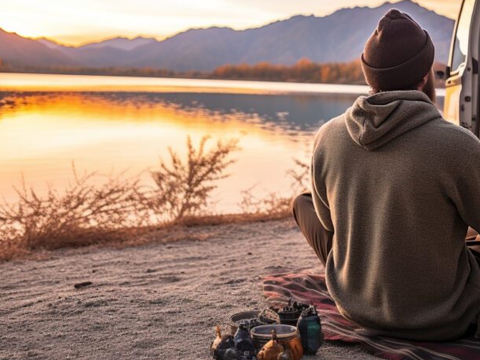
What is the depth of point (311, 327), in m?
3.193
